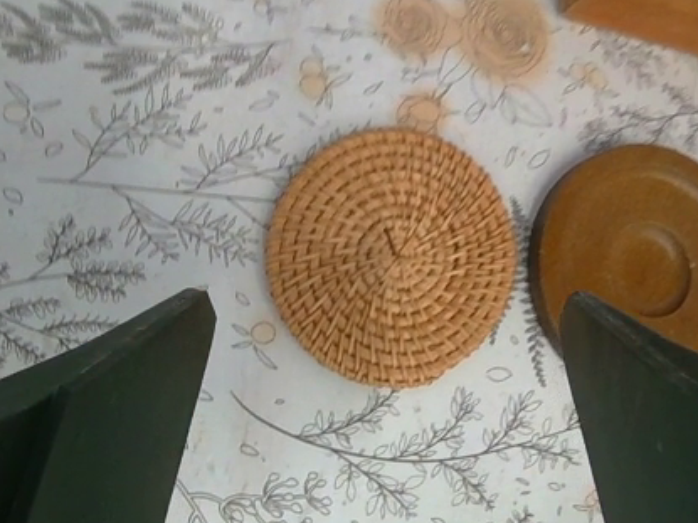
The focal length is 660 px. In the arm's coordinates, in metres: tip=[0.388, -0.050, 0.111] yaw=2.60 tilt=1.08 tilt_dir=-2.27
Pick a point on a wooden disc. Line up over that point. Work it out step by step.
Wooden disc: pixel (641, 231)
Where the gripper would land: (316, 319)
Offset right in the picture ~ 0.140 m
Offset up in the picture ~ 0.040 m
Picture right, in the arm's axes = (cos(yaw), sin(yaw)) = (cos(2.60), sin(2.60)) = (-0.857, 0.516)
Picture up, in the arm's axes = (-sin(yaw), cos(yaw)) = (-0.516, -0.857)
Move = offset right * picture right + offset up * picture up = 0.140 * (-0.857, 0.516) + 0.040 * (-0.516, -0.857) = (-0.141, 0.038) m
New position = tip + move = (0.388, -0.050) + (-0.141, 0.038) = (0.247, -0.012) m
Distance to move = sqrt((-0.141)**2 + 0.038**2) = 0.146 m
Lined up before moving (within 0.02 m)? 0.146 >= 0.02, so no
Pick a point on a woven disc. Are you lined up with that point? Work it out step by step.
Woven disc: pixel (391, 244)
Where the gripper would land: (316, 319)
Offset right in the picture ~ 0.028 m
Offset up in the picture ~ 0.029 m
Picture right, in the arm's axes = (cos(yaw), sin(yaw)) = (cos(2.60), sin(2.60)) = (-0.857, 0.516)
Picture up, in the arm's axes = (-sin(yaw), cos(yaw)) = (-0.516, -0.857)
Move = offset right * picture right + offset up * picture up = 0.028 * (-0.857, 0.516) + 0.029 * (-0.516, -0.857) = (-0.039, -0.010) m
New position = tip + move = (0.388, -0.050) + (-0.039, -0.010) = (0.349, -0.060) m
Distance to move = sqrt((-0.039)**2 + (-0.010)**2) = 0.040 m
Lined up (within 0.02 m)? 0.040 >= 0.02, so no
